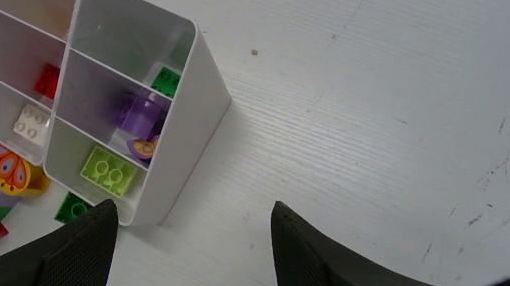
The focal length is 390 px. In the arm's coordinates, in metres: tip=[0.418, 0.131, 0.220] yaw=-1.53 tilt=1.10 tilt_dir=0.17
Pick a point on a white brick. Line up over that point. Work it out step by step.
White brick: at (29, 124)
Where the gripper would land: (257, 230)
Error right in the picture ≈ -0.224 m
Error up in the picture ≈ 0.102 m
Picture right, in the arm's axes = (cos(yaw), sin(yaw)) = (cos(-1.53), sin(-1.53)) = (0.041, -0.999)
Picture up, in the arm's axes = (-sin(yaw), cos(yaw)) = (0.999, 0.041)
Move = error right × picture right + error up × picture up = -0.224 × (0.041, -0.999) + 0.102 × (0.999, 0.041) = (0.093, 0.228) m
Target = tip + move = (0.418, 0.131) + (0.093, 0.228) = (0.511, 0.359) m
Distance to move = √(0.093² + 0.228²) = 0.246 m
Lined up to begin with (within 0.02 m)? 0.246 ≥ 0.02, so no
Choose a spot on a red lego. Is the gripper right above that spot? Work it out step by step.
Red lego: at (45, 82)
Where the gripper would land: (257, 230)
Error right in the picture ≈ -0.209 m
Error up in the picture ≈ 0.146 m
Picture right, in the arm's axes = (cos(yaw), sin(yaw)) = (cos(-1.53), sin(-1.53)) = (0.041, -0.999)
Picture up, in the arm's axes = (-sin(yaw), cos(yaw)) = (0.999, 0.041)
Move = error right × picture right + error up × picture up = -0.209 × (0.041, -0.999) + 0.146 × (0.999, 0.041) = (0.137, 0.215) m
Target = tip + move = (0.418, 0.131) + (0.137, 0.215) = (0.555, 0.346) m
Distance to move = √(0.137² + 0.215²) = 0.255 m
Lined up (within 0.02 m)? 0.255 ≥ 0.02, so no
